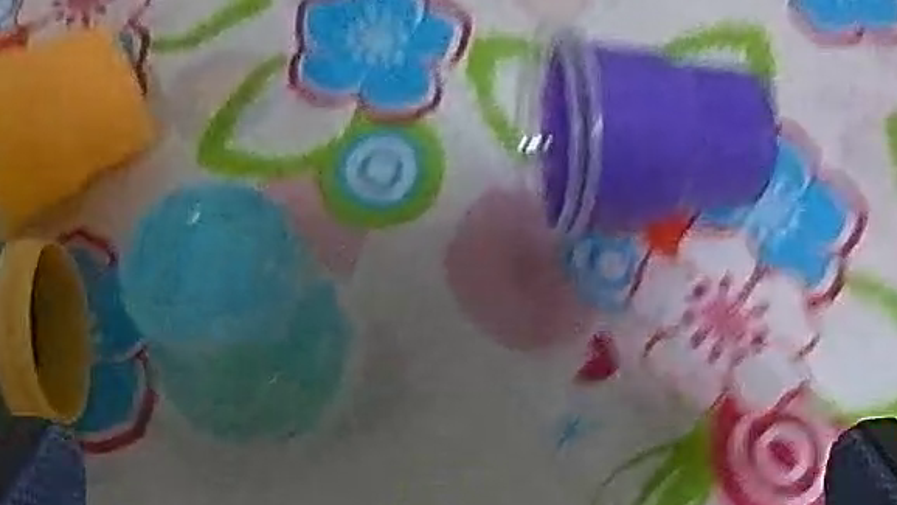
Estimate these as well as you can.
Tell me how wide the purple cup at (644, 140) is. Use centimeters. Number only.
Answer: 5.7
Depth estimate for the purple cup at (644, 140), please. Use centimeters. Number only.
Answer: 30.5
